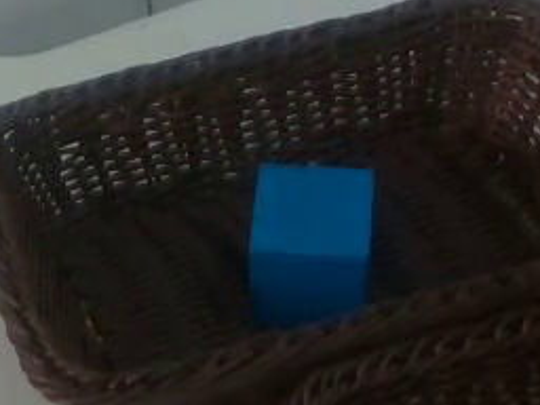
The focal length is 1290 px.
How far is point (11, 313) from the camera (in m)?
0.509
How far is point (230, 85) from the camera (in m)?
0.613
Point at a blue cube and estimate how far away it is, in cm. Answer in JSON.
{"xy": [313, 209], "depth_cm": 53.9}
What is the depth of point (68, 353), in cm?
49.8
